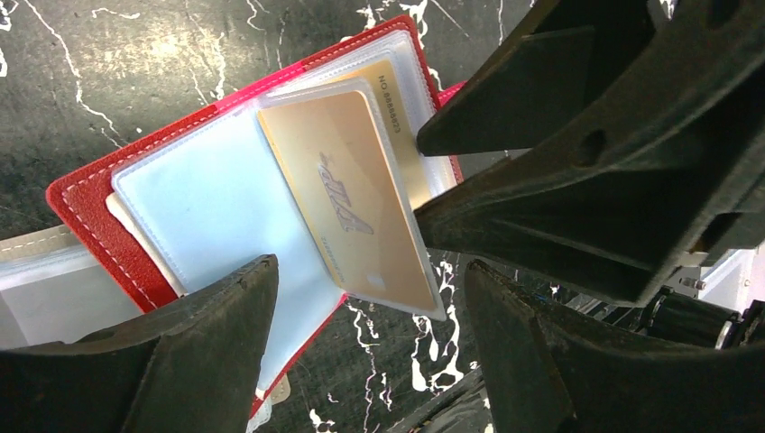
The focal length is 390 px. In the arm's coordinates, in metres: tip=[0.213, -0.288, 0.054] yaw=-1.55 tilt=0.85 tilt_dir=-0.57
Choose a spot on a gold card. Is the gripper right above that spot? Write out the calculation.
Gold card: at (322, 135)
Where the gripper would land: (369, 266)
Gap right in the image ≈ -0.019 m
Gap up in the image ≈ 0.048 m
Image right, in the arm's axes = (cos(yaw), sin(yaw)) = (cos(-1.55), sin(-1.55)) = (0.021, -1.000)
Image up, in the arm's axes = (-sin(yaw), cos(yaw)) = (1.000, 0.021)
Move = gap right * image right + gap up * image up = -0.019 * (0.021, -1.000) + 0.048 * (1.000, 0.021) = (0.048, 0.020) m
Target = tip + move = (0.213, -0.288) + (0.048, 0.020) = (0.261, -0.268) m
Length of the move = sqrt(0.048^2 + 0.020^2) = 0.052 m
Lined up (within 0.02 m)? 0.052 >= 0.02, so no
